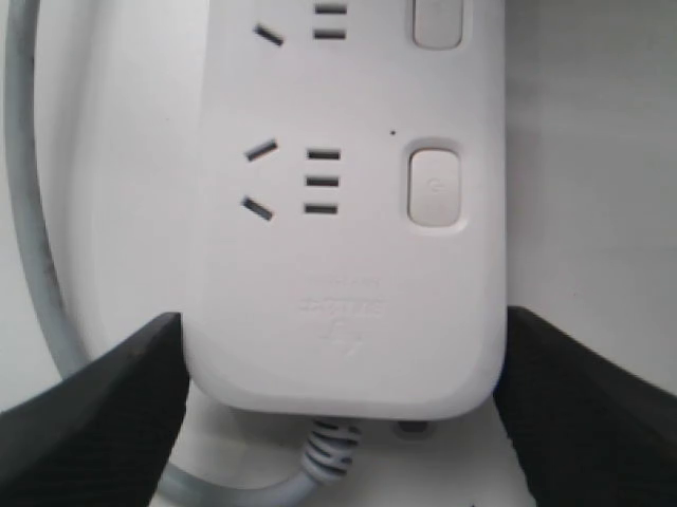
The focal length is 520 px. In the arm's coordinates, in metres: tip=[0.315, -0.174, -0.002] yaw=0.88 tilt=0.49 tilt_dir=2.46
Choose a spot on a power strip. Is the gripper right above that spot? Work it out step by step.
Power strip: pixel (346, 280)
Going straight down, the gripper lands at: (343, 368)
Offset right in the picture ≈ 0.001 m
Offset up in the picture ≈ 0.019 m
Picture right, in the arm's axes = (cos(yaw), sin(yaw)) = (cos(0.88), sin(0.88)) = (0.637, 0.771)
Picture up, in the arm's axes = (-sin(yaw), cos(yaw)) = (-0.771, 0.637)
Move = offset right · picture right + offset up · picture up = 0.001 · (0.637, 0.771) + 0.019 · (-0.771, 0.637) = (-0.014, 0.013) m
New position = tip + move = (0.315, -0.174) + (-0.014, 0.013) = (0.301, -0.161) m
Length of the move = √((-0.014)² + 0.013²) = 0.019 m
Lined up (within 0.02 m)? 0.019 < 0.02, so yes
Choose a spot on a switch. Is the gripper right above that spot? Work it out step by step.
Switch: pixel (434, 168)
Going straight down, the gripper lands at: (343, 368)
Offset right in the picture ≈ 0.020 m
Offset up in the picture ≈ 0.044 m
Picture right, in the arm's axes = (cos(yaw), sin(yaw)) = (cos(0.88), sin(0.88)) = (0.637, 0.771)
Picture up, in the arm's axes = (-sin(yaw), cos(yaw)) = (-0.771, 0.637)
Move = offset right · picture right + offset up · picture up = 0.020 · (0.637, 0.771) + 0.044 · (-0.771, 0.637) = (-0.021, 0.043) m
New position = tip + move = (0.315, -0.174) + (-0.021, 0.043) = (0.294, -0.131) m
Length of the move = √((-0.021)² + 0.043²) = 0.048 m
Lined up (within 0.02 m)? 0.048 ≥ 0.02, so no
